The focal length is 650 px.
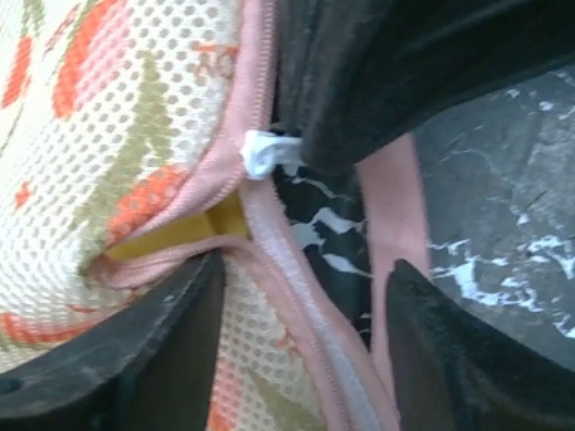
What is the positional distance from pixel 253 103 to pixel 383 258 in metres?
0.129

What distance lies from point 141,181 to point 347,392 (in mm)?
71

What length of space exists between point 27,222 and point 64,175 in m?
0.013

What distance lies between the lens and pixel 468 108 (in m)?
0.245

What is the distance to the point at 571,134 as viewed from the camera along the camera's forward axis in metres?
0.241

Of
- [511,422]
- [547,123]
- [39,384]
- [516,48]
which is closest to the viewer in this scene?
[511,422]

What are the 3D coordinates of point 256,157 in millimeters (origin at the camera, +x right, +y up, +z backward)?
(-6, 12, -128)

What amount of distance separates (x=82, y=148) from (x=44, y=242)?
21mm

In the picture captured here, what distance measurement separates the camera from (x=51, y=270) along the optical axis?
13.1cm

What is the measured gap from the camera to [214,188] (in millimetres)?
128

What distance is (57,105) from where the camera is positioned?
0.141 meters

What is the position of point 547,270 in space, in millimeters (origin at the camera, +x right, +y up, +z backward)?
(98, -21, -241)

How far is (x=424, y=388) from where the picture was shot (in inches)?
3.68

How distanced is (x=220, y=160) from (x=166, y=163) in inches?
0.41

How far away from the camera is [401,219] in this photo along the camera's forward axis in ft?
0.800

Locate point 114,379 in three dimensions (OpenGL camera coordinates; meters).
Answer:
(-0.020, -0.019, -0.078)

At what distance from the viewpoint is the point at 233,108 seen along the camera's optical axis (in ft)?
0.423

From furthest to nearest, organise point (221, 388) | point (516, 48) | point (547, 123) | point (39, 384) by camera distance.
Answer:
point (547, 123), point (221, 388), point (516, 48), point (39, 384)

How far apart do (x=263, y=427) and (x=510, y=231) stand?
0.131m

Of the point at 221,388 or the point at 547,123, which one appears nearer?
the point at 221,388

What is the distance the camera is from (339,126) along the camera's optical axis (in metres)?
0.110

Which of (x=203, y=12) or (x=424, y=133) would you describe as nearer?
(x=203, y=12)

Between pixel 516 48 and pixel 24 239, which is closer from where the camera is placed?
pixel 516 48
